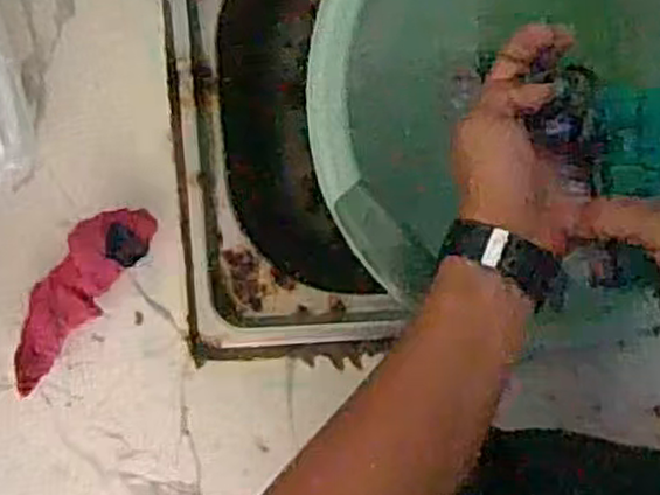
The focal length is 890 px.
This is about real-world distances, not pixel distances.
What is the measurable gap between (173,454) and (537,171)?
0.361m

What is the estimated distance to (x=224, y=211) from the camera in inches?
27.06

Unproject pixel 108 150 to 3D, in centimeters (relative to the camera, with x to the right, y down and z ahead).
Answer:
(-16.9, -7.4, 66.3)

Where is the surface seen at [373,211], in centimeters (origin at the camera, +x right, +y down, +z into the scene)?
(2.7, -2.3, 57.2)

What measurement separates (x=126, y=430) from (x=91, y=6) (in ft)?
1.076

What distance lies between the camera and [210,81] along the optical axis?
2.195 feet

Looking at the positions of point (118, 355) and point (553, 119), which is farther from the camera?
point (118, 355)

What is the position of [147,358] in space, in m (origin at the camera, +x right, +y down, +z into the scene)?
(-0.141, 0.085, 0.691)

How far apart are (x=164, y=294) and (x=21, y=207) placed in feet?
0.420

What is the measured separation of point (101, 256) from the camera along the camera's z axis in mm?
649

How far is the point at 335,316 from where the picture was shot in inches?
27.16

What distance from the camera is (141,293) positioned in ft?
2.218

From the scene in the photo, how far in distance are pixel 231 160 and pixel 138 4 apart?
0.138 metres

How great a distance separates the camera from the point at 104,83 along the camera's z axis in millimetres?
661

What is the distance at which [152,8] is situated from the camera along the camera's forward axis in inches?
25.71

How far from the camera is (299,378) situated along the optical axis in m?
0.684

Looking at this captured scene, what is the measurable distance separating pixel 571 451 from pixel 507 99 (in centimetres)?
20.5

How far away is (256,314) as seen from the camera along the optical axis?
0.693 metres

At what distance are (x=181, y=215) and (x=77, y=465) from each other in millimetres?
218
